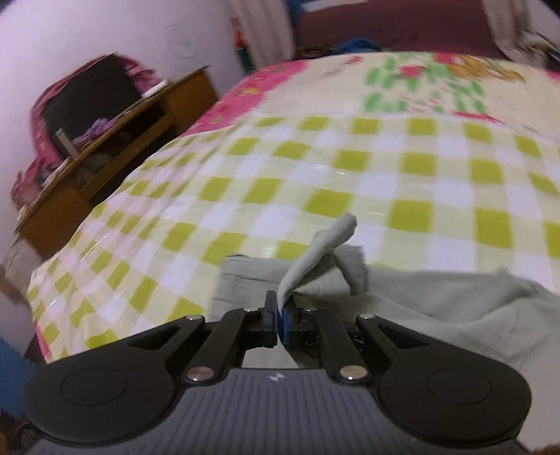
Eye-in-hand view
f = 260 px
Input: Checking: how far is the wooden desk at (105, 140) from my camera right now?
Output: ~102.3 cm
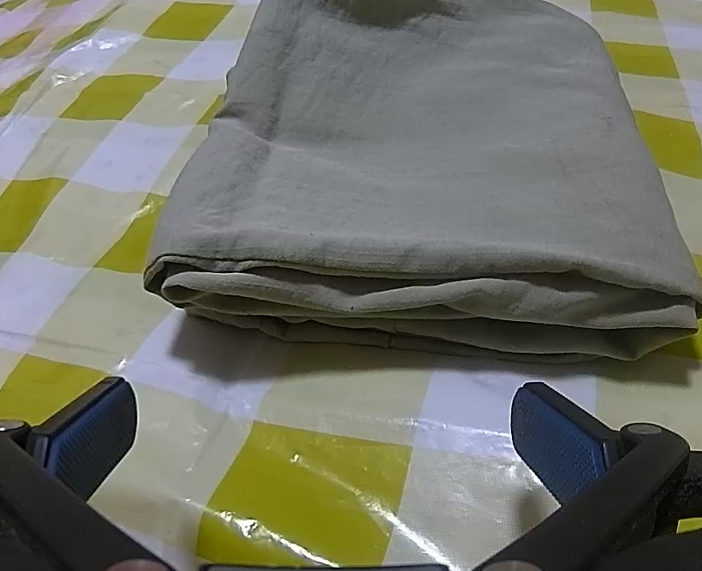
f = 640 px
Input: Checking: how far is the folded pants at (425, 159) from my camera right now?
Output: ~26.3 cm
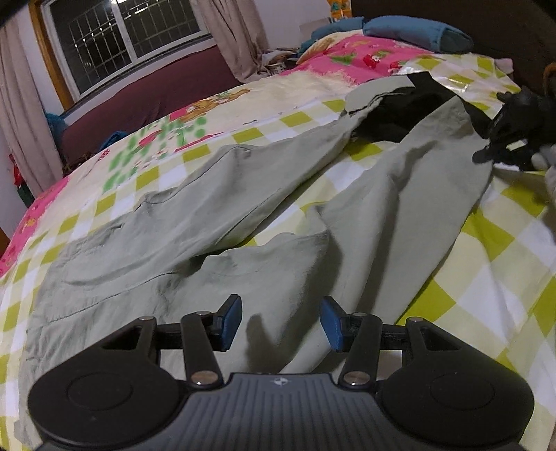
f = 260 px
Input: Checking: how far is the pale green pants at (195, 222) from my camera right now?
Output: ~27.5 cm
